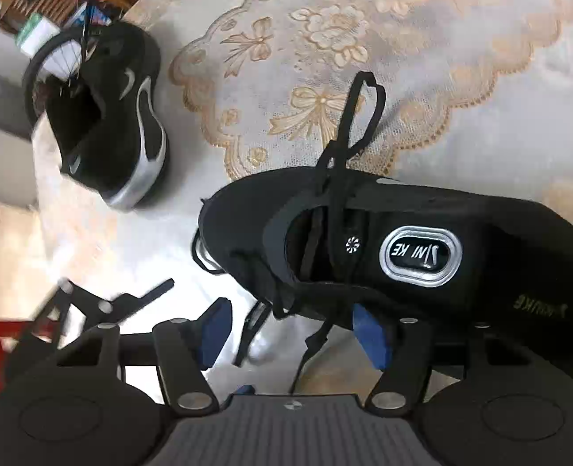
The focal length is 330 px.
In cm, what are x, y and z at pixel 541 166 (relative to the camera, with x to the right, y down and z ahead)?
(19.6, -5.0, 19.5)

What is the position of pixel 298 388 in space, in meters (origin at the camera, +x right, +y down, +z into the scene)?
(0.009, 0.127, 0.250)

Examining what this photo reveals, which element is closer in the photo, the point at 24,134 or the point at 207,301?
the point at 207,301

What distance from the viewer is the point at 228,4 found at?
347mm

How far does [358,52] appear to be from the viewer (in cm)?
26.8

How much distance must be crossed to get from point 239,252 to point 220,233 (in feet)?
0.07

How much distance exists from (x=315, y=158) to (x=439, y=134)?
0.10 meters

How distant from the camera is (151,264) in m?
0.33

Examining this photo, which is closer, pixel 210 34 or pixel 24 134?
pixel 210 34

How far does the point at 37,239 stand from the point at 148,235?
2.08 m

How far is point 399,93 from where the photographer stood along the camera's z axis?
249 millimetres

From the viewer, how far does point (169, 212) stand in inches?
12.87

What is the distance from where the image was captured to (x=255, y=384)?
265 millimetres

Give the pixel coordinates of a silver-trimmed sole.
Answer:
(449, 254)

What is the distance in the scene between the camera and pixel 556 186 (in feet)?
0.62

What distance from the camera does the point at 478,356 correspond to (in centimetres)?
6.6

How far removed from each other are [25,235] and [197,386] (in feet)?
8.58

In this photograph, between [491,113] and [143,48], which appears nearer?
[491,113]
